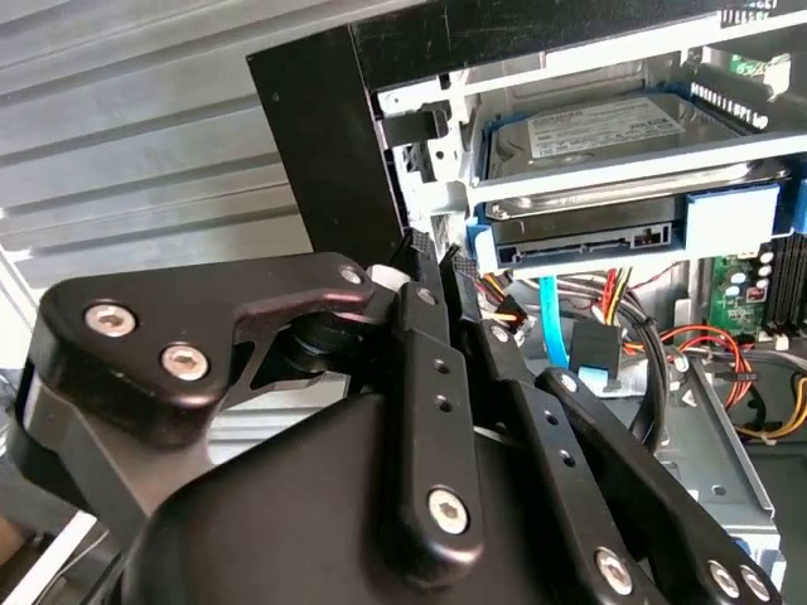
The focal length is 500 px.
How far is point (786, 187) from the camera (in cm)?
16.2
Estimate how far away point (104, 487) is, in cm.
6.4
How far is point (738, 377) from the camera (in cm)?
31.3
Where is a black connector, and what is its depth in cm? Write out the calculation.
Position in the image: (595, 340)
Opposite edges: (593, 367), (599, 323)
Size in pixels = sqrt((599 - 593)^2 + (367 - 323)^2) = 44 px
Physical size: about 1.4 cm
Depth = focal length * physical size / size in pixels = 500 * 1.4 / 44 = 15.9 cm
